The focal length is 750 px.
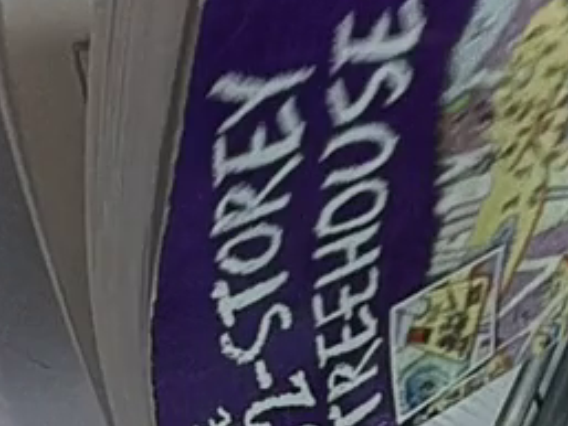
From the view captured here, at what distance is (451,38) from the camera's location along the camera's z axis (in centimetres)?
12.2

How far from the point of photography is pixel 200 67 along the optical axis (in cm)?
10.0

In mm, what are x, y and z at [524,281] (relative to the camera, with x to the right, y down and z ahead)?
(66, 19, 197)

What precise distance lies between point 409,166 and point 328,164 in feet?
0.070

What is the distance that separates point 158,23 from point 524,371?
0.740 ft

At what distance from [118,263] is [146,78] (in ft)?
0.113

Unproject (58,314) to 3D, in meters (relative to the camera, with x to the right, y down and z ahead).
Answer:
(-0.064, 0.028, 0.205)

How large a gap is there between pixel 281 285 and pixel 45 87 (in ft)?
0.244

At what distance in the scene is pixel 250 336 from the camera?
5.61 inches

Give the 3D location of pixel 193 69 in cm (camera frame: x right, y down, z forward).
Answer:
(-1.2, -1.9, 10.0)

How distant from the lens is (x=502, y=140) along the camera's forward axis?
6.03 inches

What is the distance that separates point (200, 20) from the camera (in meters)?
0.097

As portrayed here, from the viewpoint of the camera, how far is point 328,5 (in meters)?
0.105

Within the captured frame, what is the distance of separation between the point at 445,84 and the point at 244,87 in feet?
0.137

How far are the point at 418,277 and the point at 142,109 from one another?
82 millimetres

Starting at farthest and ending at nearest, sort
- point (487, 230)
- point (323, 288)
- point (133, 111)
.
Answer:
point (487, 230) → point (323, 288) → point (133, 111)

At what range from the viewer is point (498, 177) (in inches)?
6.36

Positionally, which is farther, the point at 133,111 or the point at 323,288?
the point at 323,288

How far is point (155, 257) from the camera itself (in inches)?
4.69

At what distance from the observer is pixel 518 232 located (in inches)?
7.18

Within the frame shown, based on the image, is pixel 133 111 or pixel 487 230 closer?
pixel 133 111

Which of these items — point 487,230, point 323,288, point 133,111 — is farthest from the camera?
point 487,230
